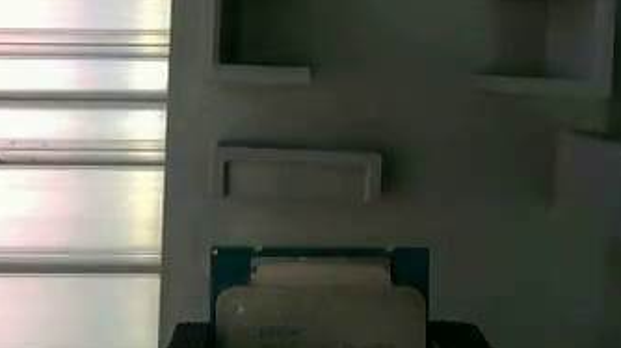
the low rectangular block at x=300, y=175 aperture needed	0.017 meters
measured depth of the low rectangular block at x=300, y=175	0.251 meters
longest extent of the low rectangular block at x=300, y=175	0.055 meters
